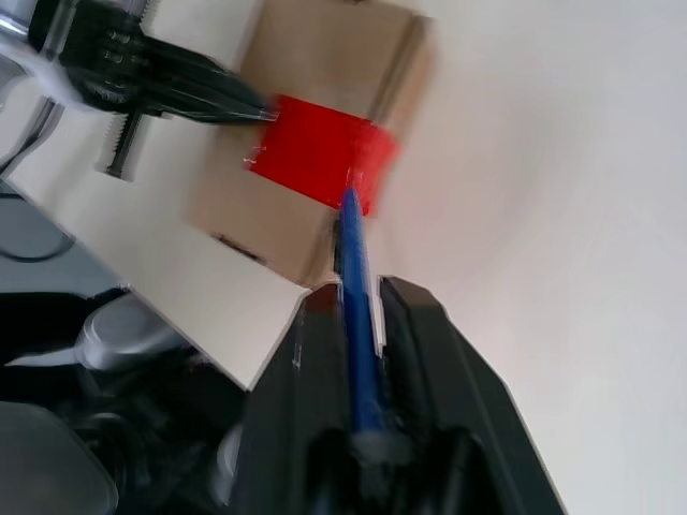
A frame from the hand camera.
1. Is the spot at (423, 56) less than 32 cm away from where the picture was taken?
Yes.
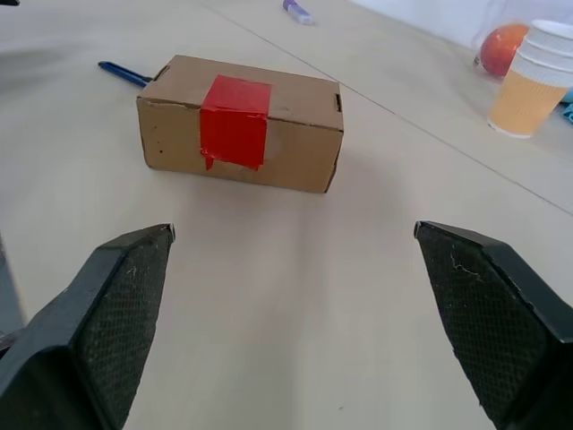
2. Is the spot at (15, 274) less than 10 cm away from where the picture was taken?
No.
